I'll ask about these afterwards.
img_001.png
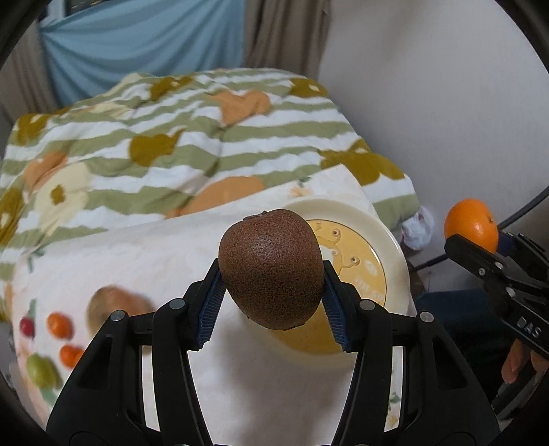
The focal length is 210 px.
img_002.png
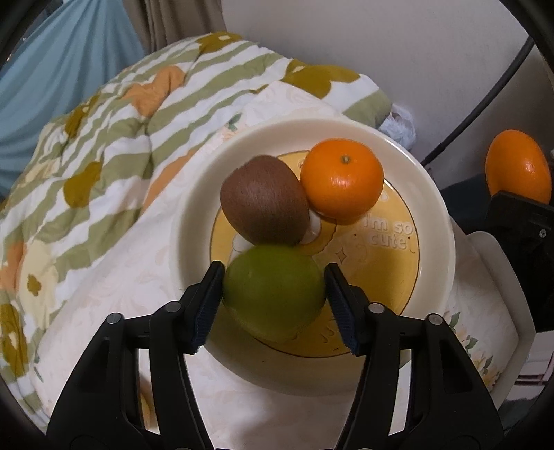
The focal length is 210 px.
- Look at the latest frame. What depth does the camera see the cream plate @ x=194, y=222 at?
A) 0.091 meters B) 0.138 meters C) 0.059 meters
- B
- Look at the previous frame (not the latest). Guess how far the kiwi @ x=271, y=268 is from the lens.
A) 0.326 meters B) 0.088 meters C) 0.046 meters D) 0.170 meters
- B
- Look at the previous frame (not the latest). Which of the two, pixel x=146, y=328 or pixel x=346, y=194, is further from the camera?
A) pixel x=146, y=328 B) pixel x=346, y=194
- B
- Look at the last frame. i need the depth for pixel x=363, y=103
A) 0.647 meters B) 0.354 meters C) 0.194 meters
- B
